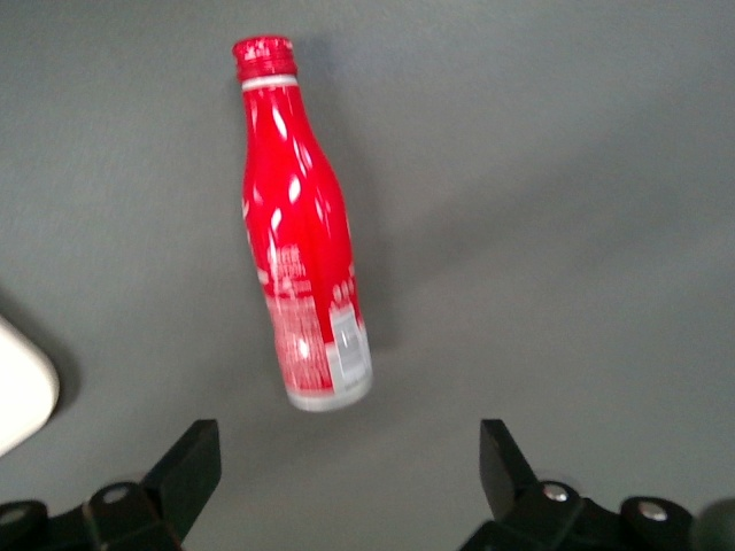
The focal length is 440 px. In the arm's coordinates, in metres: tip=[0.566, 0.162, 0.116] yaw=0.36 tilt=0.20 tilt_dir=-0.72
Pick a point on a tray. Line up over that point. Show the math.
Tray: at (16, 389)
Where the gripper would land: (339, 341)
Offset right in the image ≈ -0.183 m
Offset up in the image ≈ -0.034 m
Image right, in the arm's axes = (cos(yaw), sin(yaw)) = (cos(0.36), sin(0.36)) = (0.936, 0.352)
Image up, in the arm's axes = (-sin(yaw), cos(yaw)) = (-0.352, 0.936)
Move = offset right × image right + offset up × image up = -0.183 × (0.936, 0.352) + (-0.034) × (-0.352, 0.936) = (-0.159, -0.096) m
Goal = tip + move = (0.566, 0.162) + (-0.159, -0.096) = (0.407, 0.066) m
Length of the move = √((-0.159)² + (-0.096)²) = 0.186 m
Lined up already (within 0.02 m)? 0.186 ≥ 0.02, so no
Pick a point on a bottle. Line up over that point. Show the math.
Bottle: at (296, 277)
Where the gripper would land: (339, 341)
Offset right in the image ≈ -0.018 m
Offset up in the image ≈ 0.035 m
Image right, in the arm's axes = (cos(yaw), sin(yaw)) = (cos(0.36), sin(0.36)) = (0.936, 0.352)
Image up, in the arm's axes = (-sin(yaw), cos(yaw)) = (-0.352, 0.936)
Move = offset right × image right + offset up × image up = -0.018 × (0.936, 0.352) + 0.035 × (-0.352, 0.936) = (-0.029, 0.026) m
Goal = tip + move = (0.566, 0.162) + (-0.029, 0.026) = (0.537, 0.188) m
Length of the move = √((-0.029)² + 0.026²) = 0.039 m
Lined up already (within 0.02 m)? 0.039 ≥ 0.02, so no
